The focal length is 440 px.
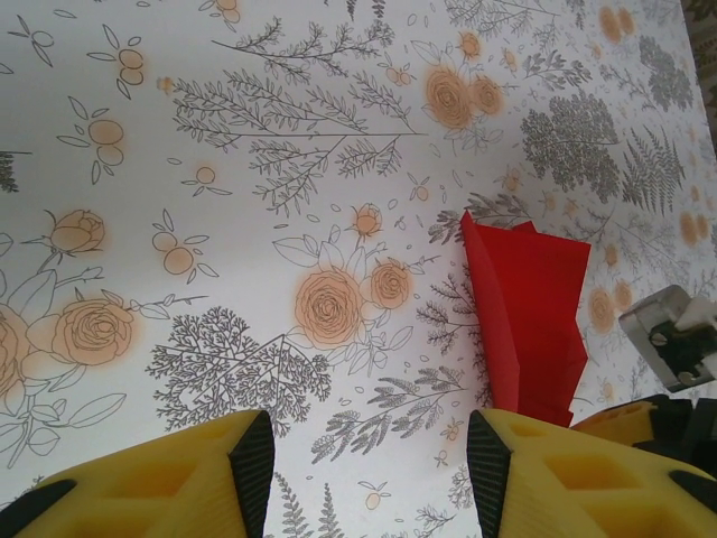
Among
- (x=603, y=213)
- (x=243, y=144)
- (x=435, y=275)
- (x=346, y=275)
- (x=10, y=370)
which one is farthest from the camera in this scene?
(x=603, y=213)

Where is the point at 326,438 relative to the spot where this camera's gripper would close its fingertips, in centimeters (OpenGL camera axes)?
(-2.0, -5.1, -12.5)

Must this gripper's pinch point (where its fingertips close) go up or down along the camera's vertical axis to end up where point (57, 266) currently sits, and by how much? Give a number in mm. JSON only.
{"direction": "up", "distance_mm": 36}

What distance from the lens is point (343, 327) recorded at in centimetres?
23.2

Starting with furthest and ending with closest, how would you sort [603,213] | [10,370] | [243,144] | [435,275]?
[603,213]
[435,275]
[243,144]
[10,370]

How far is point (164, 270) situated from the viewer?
0.618 ft

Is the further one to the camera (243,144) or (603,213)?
(603,213)

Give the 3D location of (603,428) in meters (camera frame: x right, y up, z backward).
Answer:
(0.143, -0.094, -0.256)

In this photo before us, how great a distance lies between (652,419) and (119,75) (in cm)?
31.8

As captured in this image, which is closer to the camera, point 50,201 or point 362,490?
point 50,201

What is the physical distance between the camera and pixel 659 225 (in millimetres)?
449

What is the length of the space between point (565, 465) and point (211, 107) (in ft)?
0.678

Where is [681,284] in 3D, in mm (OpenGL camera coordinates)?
(340, -15, -460)

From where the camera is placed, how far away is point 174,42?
20.4cm

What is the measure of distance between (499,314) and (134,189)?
0.670 ft

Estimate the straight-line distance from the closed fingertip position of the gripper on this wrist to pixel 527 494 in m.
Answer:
0.038

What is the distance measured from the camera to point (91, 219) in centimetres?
17.6

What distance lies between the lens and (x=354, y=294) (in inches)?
9.42

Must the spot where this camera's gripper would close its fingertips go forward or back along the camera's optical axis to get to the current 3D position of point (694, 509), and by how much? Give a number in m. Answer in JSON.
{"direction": "back", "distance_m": 0.038}

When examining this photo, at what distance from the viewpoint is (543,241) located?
290 mm

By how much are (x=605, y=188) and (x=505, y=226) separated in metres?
0.154

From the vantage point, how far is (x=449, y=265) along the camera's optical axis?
0.280 m

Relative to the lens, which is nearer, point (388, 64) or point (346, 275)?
point (346, 275)

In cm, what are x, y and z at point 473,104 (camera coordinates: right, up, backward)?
(8.0, 11.9, -31.5)

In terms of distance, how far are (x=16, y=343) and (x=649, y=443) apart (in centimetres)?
28.6

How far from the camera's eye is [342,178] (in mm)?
245

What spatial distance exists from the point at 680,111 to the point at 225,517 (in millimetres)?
651
